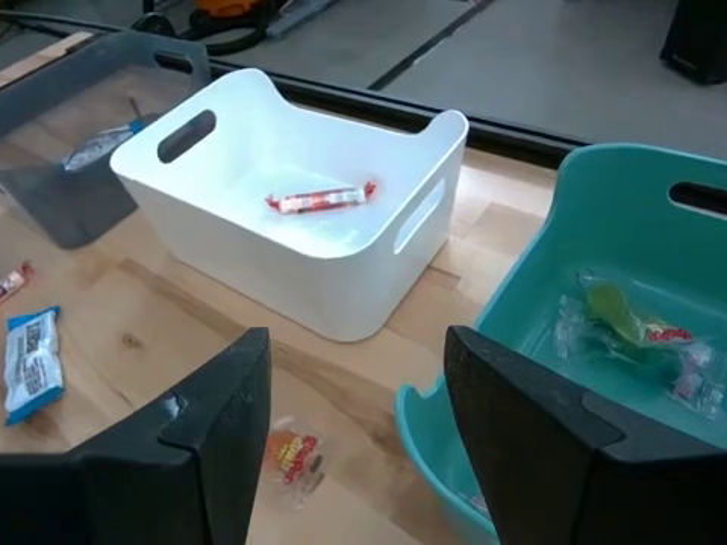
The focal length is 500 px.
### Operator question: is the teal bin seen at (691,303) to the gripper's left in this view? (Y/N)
N.

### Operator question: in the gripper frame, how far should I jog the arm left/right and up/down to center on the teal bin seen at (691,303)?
186 millimetres to the right, 53 millimetres down.

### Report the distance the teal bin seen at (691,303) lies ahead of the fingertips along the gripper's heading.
About 143 millimetres.

